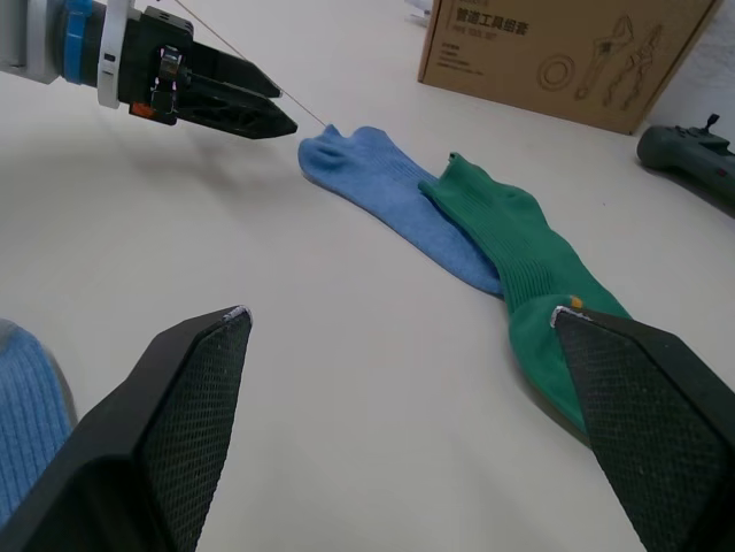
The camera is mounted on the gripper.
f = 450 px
* **the point at (606, 393) depth from viewpoint:** 8 centimetres.
* **the point at (711, 213) distance to camera:** 43 centimetres.
* **range to the point at (231, 147):** 34 centimetres.
* **depth to the point at (163, 454):** 6 centimetres.
* **sensor-to-point at (713, 222) distance:** 42 centimetres.
* **the point at (100, 313) camera range:** 21 centimetres.
